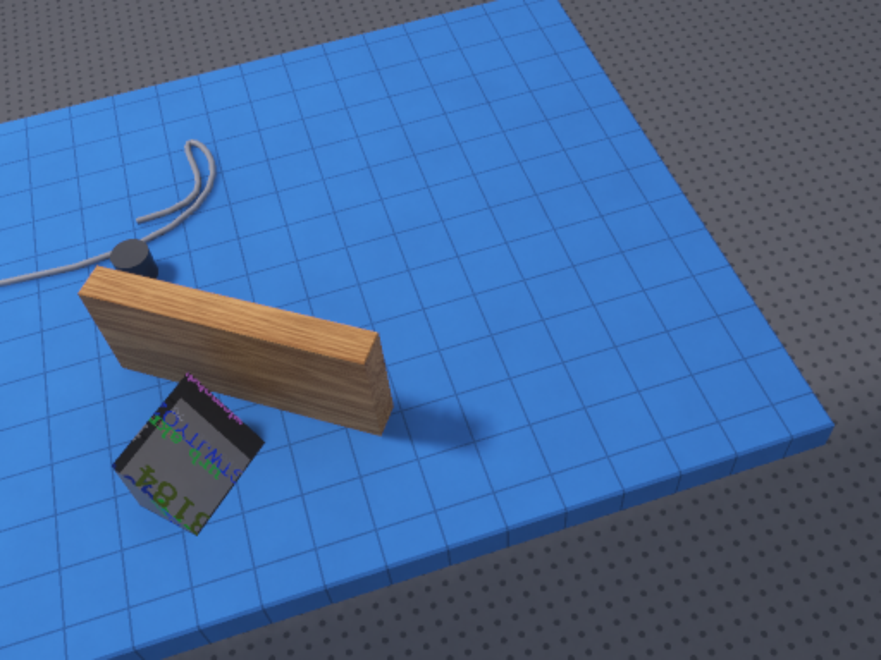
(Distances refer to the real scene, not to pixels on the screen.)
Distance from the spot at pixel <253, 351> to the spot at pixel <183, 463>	85 mm
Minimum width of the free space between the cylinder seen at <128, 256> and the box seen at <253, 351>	51 mm
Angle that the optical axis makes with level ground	54 deg
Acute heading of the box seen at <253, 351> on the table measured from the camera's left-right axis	19 deg
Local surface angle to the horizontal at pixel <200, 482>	49 deg
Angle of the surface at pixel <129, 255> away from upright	90 deg
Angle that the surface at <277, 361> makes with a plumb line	0 deg
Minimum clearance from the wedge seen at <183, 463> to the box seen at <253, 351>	18 mm
